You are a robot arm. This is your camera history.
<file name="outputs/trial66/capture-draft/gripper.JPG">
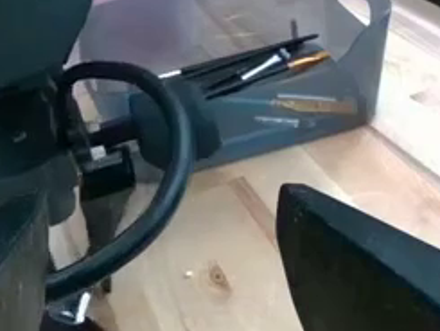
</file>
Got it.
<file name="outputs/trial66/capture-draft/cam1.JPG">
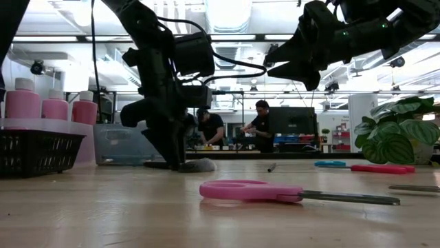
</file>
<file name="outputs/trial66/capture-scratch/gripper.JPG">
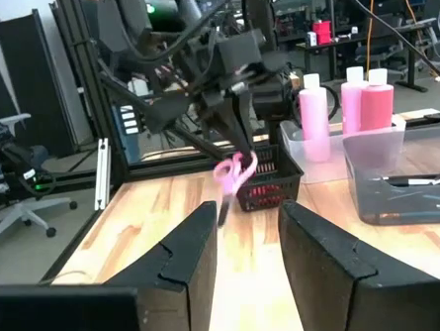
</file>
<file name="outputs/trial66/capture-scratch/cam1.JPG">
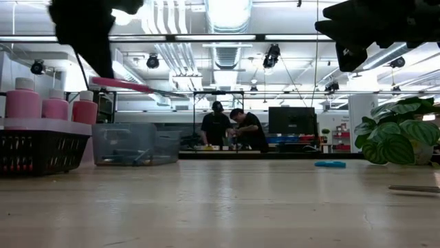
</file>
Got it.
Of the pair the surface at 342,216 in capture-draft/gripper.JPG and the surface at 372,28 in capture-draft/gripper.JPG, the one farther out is the surface at 372,28 in capture-draft/gripper.JPG.
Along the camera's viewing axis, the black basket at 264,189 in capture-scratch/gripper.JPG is 48.8 cm out.
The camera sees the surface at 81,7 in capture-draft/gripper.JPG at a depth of 18.9 cm.
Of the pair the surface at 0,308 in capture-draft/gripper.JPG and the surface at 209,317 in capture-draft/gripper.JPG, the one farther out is the surface at 209,317 in capture-draft/gripper.JPG.
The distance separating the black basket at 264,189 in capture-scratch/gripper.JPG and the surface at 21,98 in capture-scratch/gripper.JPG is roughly 385.6 cm.
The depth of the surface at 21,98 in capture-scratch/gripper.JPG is 353.4 cm.
